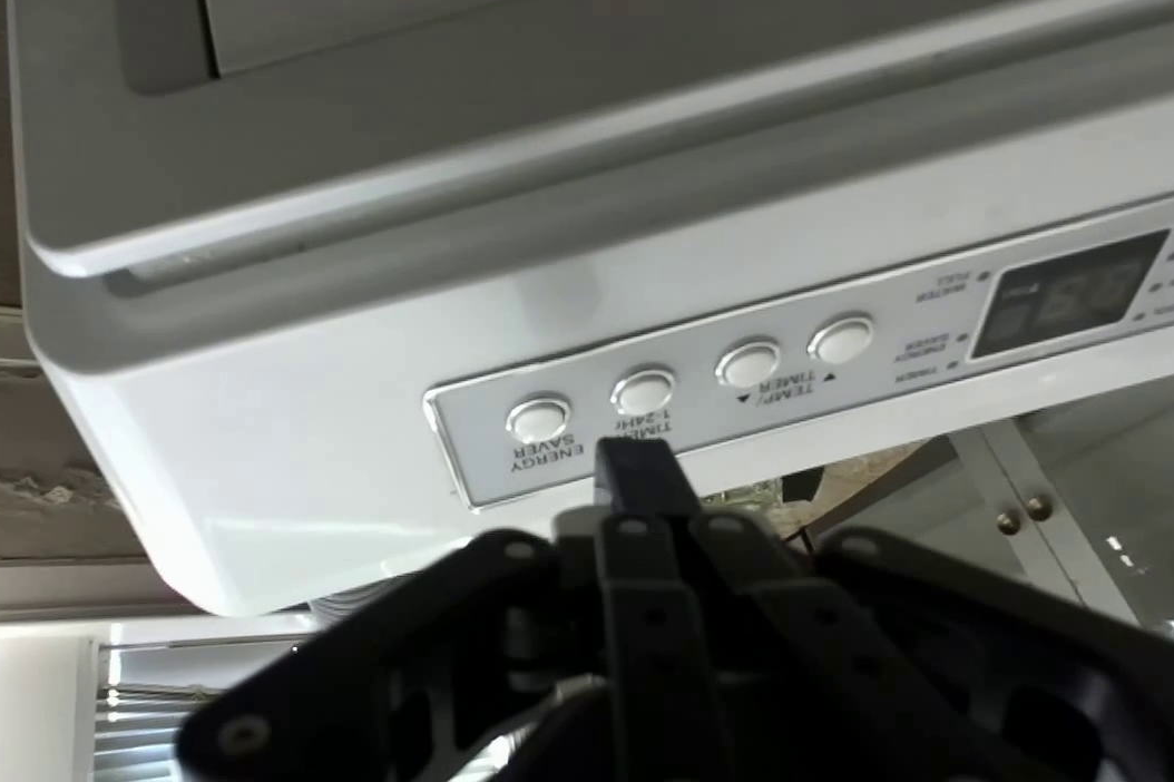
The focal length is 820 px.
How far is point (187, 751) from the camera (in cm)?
8.1
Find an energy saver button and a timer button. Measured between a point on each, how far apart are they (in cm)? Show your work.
Energy saver button: pixel (540, 420), depth ≈ 19.2 cm
Timer button: pixel (644, 394), depth ≈ 19.1 cm
Offset across the image ≈ 2.5 cm
Depth offset = 19.2 − 19.1 = 0.1 cm
Total distance = √(offset across the image² + depth offset²) = √(2.5² + 0.1²) = 2.5 cm
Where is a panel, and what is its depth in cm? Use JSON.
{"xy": [481, 446], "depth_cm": 19.7}
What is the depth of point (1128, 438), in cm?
141.7
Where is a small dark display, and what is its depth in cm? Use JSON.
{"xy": [1072, 293], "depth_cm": 19.5}
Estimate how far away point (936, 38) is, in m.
0.152
